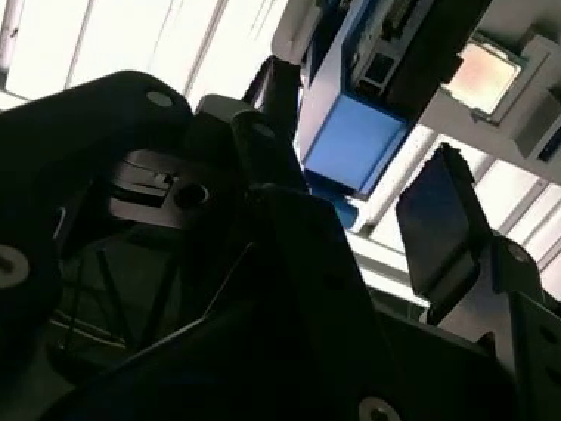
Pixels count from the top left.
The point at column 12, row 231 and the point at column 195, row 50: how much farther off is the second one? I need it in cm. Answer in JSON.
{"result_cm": 25.4}
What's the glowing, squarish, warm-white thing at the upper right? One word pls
Light
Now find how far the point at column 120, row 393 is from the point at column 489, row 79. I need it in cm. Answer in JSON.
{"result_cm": 27.8}
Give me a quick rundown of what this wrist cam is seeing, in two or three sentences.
The view is mostly filled by dark, jointed gripper parts with visible round fasteners, heavily in shadow. Behind them is a bright, white ribbed surface that looks like a roof or ceiling, plus a blue and white boxy object near the top. A square, warm-toned bright panel is at the upper right.
